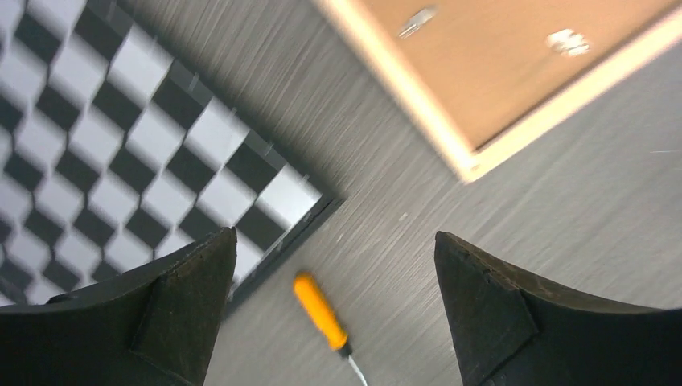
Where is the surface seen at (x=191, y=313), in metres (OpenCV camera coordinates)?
(-0.045, 0.036, 0.105)

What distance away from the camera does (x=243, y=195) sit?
0.273 m

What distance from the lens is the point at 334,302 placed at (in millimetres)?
317

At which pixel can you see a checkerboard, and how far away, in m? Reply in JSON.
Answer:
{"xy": [121, 161], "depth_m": 0.277}

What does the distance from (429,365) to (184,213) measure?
260 millimetres

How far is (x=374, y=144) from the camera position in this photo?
0.267m

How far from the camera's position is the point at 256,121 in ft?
0.831

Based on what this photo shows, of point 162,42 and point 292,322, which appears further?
point 292,322

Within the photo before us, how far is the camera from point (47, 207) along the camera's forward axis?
301 mm

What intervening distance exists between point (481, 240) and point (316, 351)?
0.619 feet

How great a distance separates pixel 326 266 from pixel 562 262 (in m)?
0.193

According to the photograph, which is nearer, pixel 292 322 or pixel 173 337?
pixel 173 337

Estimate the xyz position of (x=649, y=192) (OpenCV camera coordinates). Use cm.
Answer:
(22.7, -0.2, 25.2)

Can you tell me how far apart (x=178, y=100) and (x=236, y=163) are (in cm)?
6.1

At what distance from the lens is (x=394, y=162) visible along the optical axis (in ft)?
0.885

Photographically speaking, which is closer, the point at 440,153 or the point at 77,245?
the point at 440,153

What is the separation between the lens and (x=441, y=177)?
0.881 ft

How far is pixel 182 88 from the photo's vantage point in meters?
0.251

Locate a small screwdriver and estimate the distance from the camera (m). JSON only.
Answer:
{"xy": [319, 310], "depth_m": 0.304}
